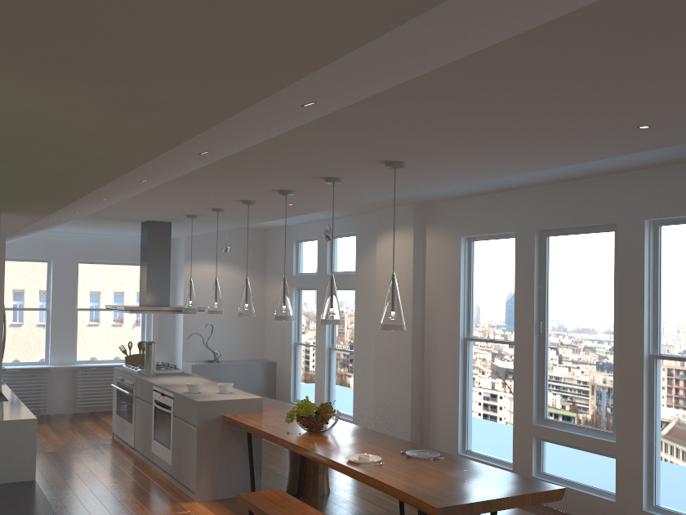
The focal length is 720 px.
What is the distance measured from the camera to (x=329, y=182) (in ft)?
16.1

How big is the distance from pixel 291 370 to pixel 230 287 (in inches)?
62.4

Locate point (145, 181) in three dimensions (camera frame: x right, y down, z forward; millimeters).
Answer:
(-1203, -460, 4389)

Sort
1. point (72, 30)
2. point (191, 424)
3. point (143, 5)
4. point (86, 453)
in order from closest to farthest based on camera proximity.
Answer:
point (143, 5) < point (72, 30) < point (191, 424) < point (86, 453)

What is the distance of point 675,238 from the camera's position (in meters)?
5.34

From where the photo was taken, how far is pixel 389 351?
26.0 ft

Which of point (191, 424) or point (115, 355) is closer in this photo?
point (191, 424)

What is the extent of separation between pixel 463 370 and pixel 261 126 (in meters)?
4.86

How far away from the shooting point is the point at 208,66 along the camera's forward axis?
1.70 m

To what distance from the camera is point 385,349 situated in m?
8.02

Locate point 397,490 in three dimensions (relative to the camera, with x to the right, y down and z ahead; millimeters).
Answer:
(291, 1252, 3870)

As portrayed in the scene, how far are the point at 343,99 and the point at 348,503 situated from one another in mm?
4222

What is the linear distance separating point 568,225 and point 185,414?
11.8 ft

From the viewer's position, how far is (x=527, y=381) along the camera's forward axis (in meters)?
6.36

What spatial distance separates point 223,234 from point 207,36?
9.34 metres

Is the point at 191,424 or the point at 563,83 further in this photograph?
the point at 191,424

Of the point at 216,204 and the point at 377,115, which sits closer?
the point at 377,115

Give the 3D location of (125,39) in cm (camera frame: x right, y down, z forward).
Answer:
(-46, -46, 153)

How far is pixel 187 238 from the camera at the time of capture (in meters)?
10.4

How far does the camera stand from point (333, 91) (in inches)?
90.4

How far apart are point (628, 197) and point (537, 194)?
0.92 metres

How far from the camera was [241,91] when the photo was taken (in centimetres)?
191

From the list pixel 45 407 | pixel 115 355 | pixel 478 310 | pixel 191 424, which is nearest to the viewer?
pixel 191 424
